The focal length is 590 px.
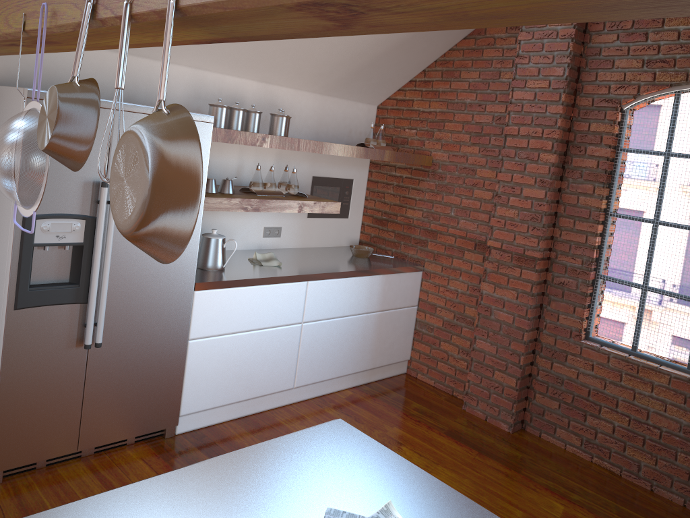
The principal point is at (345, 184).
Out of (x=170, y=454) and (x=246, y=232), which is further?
(x=246, y=232)

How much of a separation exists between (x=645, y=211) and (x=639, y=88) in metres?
3.59

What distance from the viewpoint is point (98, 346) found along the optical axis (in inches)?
111

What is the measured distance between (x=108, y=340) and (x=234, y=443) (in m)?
0.94

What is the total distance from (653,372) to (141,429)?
285cm

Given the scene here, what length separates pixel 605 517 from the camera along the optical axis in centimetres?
304

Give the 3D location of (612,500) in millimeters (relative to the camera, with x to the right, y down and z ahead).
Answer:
(1443, 1708, 3203)

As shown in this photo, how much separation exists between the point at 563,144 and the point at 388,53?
139cm

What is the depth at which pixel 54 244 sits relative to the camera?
266 cm

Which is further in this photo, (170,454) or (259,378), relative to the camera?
(259,378)

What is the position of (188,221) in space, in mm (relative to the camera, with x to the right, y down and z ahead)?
(-234, 56, 886)

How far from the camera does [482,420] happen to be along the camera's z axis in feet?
13.1

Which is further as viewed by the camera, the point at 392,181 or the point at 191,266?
the point at 392,181

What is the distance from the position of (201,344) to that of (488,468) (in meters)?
1.77

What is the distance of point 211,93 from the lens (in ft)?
12.9

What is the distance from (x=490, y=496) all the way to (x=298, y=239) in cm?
224

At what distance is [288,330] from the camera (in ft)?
12.2

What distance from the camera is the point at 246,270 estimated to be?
364cm

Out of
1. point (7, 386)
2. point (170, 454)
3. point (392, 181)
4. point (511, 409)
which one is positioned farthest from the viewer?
point (392, 181)

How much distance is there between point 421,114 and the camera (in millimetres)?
4676

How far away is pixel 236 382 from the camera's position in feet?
11.5

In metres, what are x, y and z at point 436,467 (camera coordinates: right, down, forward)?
(0.51, 1.58, 3.31)

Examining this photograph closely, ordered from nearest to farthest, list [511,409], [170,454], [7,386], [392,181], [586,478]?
[7,386], [170,454], [586,478], [511,409], [392,181]
